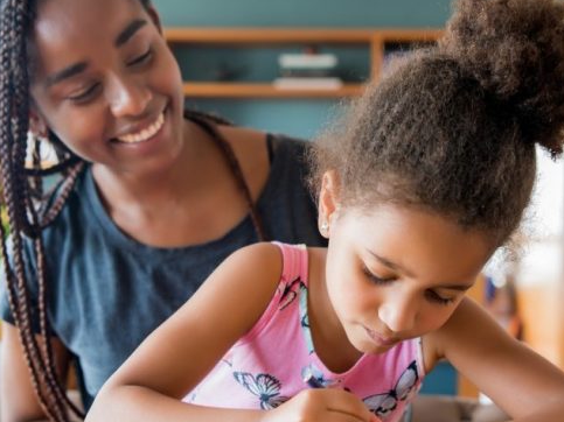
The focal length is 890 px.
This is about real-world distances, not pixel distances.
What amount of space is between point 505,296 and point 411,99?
25.9 ft

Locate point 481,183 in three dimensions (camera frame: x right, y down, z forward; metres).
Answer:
(0.20, -0.03, 0.87)

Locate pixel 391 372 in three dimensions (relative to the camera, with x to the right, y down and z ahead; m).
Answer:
(0.14, 0.20, 1.11)

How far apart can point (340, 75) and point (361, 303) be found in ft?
16.4

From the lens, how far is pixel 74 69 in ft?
4.37

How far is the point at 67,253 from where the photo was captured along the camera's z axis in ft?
4.97

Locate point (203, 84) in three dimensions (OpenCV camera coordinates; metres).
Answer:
(-0.50, -0.81, 5.71)

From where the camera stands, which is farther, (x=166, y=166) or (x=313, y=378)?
(x=166, y=166)

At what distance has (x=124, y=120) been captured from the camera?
134 cm

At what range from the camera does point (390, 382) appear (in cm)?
111

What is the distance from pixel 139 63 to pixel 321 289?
489 millimetres

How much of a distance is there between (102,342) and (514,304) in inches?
297

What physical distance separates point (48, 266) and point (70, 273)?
0.04 m

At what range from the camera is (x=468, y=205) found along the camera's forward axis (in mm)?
871

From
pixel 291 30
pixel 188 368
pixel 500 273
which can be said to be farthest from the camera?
pixel 291 30

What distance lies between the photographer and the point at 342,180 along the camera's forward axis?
99 cm

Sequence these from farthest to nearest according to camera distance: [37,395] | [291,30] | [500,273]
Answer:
[291,30] > [37,395] > [500,273]

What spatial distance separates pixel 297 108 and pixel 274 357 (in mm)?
4921

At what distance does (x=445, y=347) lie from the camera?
106 centimetres

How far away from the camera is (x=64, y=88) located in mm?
1355

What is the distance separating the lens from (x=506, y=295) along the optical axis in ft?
27.8

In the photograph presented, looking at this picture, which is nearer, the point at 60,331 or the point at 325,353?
the point at 325,353

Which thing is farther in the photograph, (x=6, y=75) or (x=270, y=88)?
(x=270, y=88)
